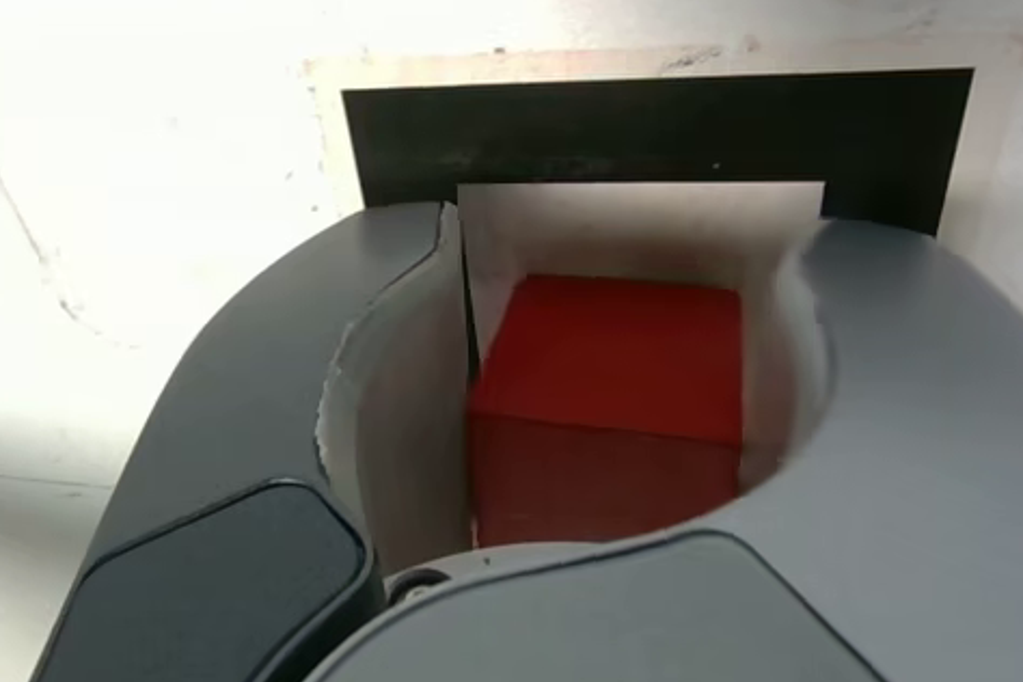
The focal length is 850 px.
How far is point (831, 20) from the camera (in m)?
0.121
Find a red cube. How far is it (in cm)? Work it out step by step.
Pixel: (603, 406)
Opposite edges: (469, 411), (741, 411)
Span in pixels = 741 - 469 = 272 px
Real span ≈ 4.0 cm
Distance from the camera = focal length * real span / span in pixels = 850 * 4.0 / 272 = 12.5 cm
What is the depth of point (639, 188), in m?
0.143
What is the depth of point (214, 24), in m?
0.142
